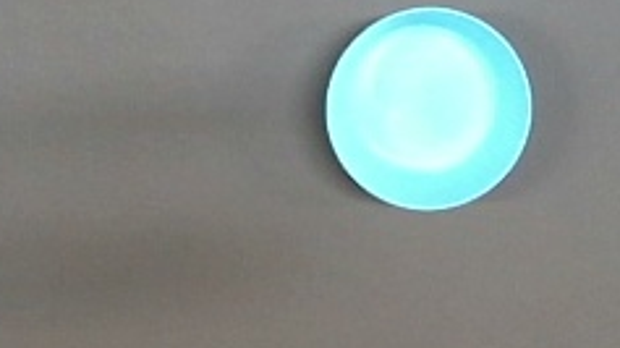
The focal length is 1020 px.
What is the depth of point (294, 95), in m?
0.64
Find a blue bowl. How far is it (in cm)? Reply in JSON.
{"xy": [427, 98], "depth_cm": 62.6}
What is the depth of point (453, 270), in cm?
65.6
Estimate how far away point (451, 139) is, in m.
0.63
